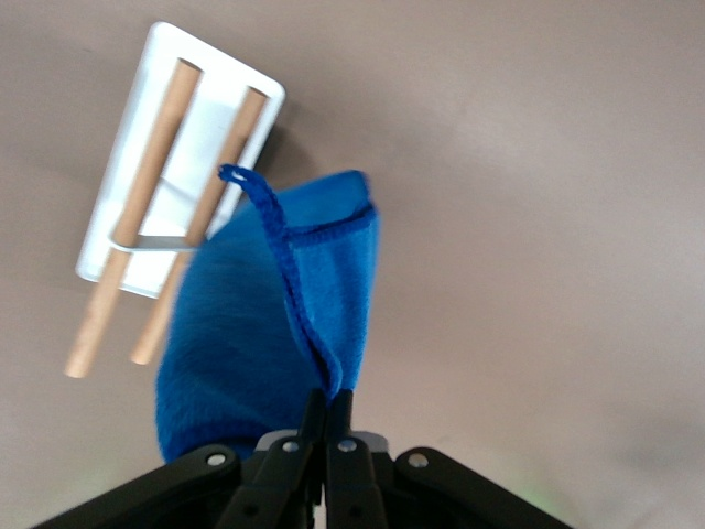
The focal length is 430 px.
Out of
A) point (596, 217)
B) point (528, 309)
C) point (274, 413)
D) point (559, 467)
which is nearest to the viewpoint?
point (274, 413)

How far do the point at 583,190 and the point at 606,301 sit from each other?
0.203 meters

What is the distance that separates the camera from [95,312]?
0.956 ft

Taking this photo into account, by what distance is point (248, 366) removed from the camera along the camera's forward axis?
19.2 centimetres

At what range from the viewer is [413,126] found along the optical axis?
1.357ft

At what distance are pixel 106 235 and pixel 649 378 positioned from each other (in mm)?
858

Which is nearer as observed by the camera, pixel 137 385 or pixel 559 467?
pixel 137 385

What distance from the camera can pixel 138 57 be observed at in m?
0.331

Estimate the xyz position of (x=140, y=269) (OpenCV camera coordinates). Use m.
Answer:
(-0.210, 0.000, 0.414)

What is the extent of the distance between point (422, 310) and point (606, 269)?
0.269 metres

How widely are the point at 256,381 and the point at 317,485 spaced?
2.67 inches

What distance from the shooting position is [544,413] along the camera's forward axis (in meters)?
0.720

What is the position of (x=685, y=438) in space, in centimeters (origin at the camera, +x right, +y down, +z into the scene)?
(69.9, 35.8, 89.8)

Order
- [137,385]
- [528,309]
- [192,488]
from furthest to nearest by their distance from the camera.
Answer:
[528,309] → [137,385] → [192,488]

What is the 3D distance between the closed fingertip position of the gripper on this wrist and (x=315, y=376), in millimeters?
33

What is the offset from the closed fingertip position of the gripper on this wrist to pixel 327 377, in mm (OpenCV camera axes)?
(-2, -15, 23)

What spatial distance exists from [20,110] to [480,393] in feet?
2.085

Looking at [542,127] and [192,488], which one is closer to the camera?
[192,488]

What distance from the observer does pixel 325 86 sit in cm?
37.5

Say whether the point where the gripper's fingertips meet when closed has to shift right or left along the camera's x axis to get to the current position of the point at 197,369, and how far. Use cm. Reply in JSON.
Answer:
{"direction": "left", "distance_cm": 5.9}

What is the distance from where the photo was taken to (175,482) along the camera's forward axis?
103 millimetres

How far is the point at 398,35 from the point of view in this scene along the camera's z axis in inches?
14.52

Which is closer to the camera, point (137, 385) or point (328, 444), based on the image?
point (328, 444)

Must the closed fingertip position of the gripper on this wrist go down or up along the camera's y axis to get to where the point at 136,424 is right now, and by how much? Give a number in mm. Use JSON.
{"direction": "down", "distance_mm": 127}

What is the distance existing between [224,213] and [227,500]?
31.5cm

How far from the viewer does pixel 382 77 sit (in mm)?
383

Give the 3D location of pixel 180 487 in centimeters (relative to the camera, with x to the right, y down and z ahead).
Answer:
(-4.2, 5.2, 10.1)
